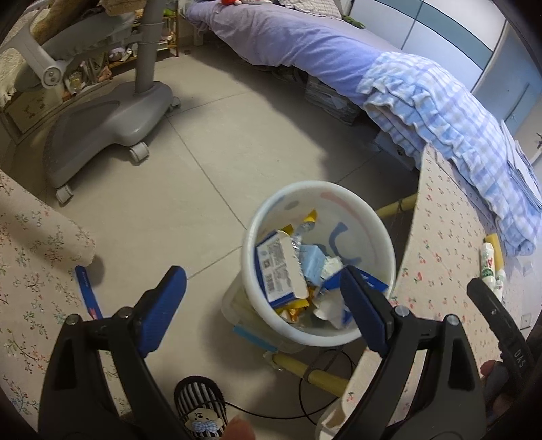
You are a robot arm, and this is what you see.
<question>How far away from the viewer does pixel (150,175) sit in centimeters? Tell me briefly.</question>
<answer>Close to 56.6cm.</answer>
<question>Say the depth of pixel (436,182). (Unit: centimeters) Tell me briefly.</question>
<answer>30.0cm or so.</answer>
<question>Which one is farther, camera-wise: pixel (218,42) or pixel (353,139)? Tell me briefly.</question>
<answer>Pixel (218,42), I'd say.</answer>
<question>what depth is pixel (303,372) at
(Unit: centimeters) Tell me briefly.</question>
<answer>I'd estimate 27.9cm.</answer>
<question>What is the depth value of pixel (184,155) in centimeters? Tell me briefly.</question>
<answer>It's 62.0cm away.</answer>
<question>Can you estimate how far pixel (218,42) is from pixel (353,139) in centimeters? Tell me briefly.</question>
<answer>They're about 131.1cm apart.</answer>
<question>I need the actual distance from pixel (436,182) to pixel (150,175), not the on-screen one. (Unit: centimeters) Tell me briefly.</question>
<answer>My estimate is 73.4cm.</answer>
